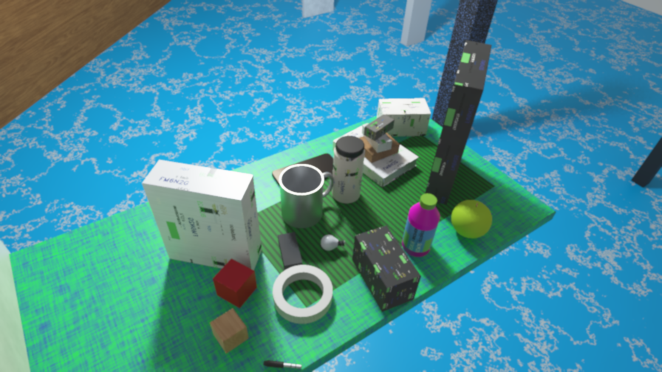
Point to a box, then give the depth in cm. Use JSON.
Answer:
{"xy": [385, 268], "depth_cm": 77.2}

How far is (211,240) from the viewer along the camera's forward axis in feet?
2.597

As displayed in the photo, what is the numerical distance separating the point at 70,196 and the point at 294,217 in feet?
6.009

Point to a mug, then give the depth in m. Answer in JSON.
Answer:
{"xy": [303, 204], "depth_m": 0.879}

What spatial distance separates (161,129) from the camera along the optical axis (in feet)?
8.758

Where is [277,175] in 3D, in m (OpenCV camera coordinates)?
(-0.126, -0.025, 1.034)

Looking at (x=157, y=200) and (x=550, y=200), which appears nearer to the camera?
(x=157, y=200)

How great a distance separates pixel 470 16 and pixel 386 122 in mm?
1414

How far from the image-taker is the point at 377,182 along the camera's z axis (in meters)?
1.035

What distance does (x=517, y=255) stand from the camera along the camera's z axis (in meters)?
2.082

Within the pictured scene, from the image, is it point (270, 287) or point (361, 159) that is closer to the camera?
point (270, 287)

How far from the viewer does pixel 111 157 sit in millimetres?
2470

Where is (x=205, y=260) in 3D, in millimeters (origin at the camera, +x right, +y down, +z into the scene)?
(-240, 144, 843)

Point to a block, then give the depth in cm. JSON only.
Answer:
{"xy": [229, 330], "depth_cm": 71.4}

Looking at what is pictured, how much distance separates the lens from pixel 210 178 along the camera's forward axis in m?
0.733

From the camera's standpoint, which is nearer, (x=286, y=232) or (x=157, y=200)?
(x=157, y=200)

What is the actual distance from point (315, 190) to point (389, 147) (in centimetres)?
25.8

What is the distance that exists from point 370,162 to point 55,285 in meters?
0.689

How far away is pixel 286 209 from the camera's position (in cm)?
90.7

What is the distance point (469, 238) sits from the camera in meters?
0.910
